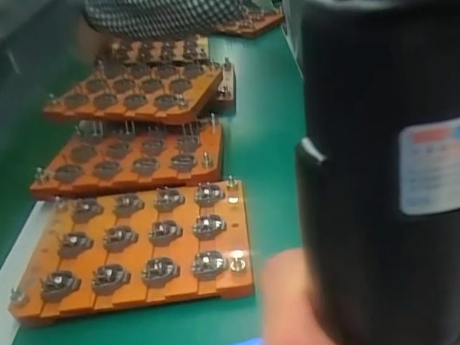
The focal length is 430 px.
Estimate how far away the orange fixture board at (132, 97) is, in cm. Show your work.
Edges: (48, 102), (208, 102)
Real span ~ 21.2 cm
Span in pixels = 208 - 48 = 160 px
Distance = focal length * real span / span in pixels = 430 * 21.2 / 160 = 57.0 cm
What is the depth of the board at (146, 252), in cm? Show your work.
Edges: (10, 293), (252, 262)
Real span ~ 21.9 cm
Span in pixels = sqrt((252 - 10)**2 + (293 - 262)**2) = 244 px
Distance = focal length * real span / span in pixels = 430 * 21.9 / 244 = 38.6 cm
